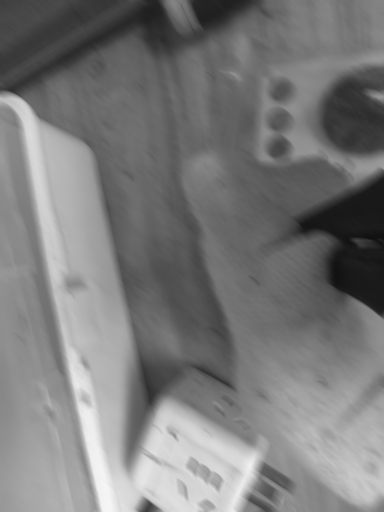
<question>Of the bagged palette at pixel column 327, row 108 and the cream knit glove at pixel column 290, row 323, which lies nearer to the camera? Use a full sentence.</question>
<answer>Between the bagged palette at pixel column 327, row 108 and the cream knit glove at pixel column 290, row 323, the one closer to the camera is the cream knit glove.</answer>
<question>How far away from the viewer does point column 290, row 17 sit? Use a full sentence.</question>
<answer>The range from the camera to point column 290, row 17 is 8.2in.</answer>
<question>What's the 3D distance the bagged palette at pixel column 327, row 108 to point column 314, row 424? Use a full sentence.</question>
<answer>The direct distance between the bagged palette at pixel column 327, row 108 and point column 314, row 424 works out to 5.3in.</answer>
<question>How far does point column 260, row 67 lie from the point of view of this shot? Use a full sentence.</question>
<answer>Relative to the camera, point column 260, row 67 sits at a depth of 7.1in.</answer>
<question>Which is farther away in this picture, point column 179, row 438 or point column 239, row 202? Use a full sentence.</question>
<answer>Comparing point column 239, row 202 and point column 179, row 438, the more distant object is point column 179, row 438.</answer>
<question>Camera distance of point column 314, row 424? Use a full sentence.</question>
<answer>The distance from the camera to point column 314, row 424 is 3.4in.</answer>
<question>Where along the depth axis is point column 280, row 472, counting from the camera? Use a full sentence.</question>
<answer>The distance from the camera to point column 280, row 472 is 8.6in.</answer>
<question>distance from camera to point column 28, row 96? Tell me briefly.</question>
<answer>The camera is separated from point column 28, row 96 by 11.1in.</answer>
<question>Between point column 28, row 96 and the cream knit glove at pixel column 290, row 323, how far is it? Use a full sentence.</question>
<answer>The 3D distance between the cream knit glove at pixel column 290, row 323 and point column 28, row 96 comes to 11.6in.</answer>
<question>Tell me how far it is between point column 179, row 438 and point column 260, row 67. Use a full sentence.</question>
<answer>The 3D distance between point column 179, row 438 and point column 260, row 67 comes to 7.6in.</answer>
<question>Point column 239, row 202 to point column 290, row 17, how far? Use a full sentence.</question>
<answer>Point column 290, row 17 lies at a distance from point column 239, row 202 of about 7.2in.</answer>
